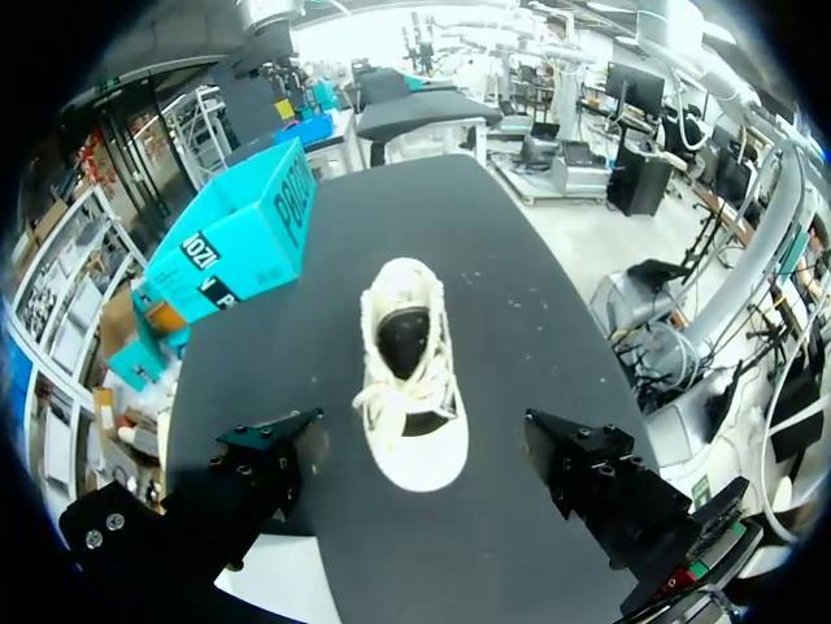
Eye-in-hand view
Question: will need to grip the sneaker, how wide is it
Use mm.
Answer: 77 millimetres

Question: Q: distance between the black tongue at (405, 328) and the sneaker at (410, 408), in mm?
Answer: 78 millimetres

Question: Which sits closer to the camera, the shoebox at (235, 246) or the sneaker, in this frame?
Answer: The sneaker

